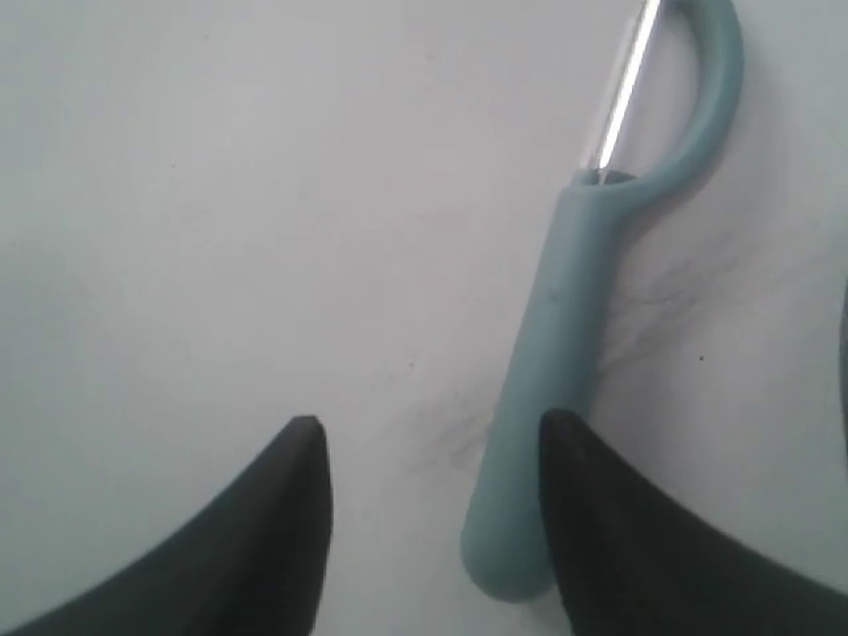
Input: Is the teal-handled peeler still farther away than 2 centimetres along the line the tool tip is pointing?
Output: yes
Input: Could you work out how far sideways the hand has to go to line up with the teal-handled peeler in cm?
Output: 3.0 centimetres right
Input: Give the up/down error between the gripper's forward axis and the teal-handled peeler, measured in the wrist camera view. Use cm.
Output: 1.0 centimetres up
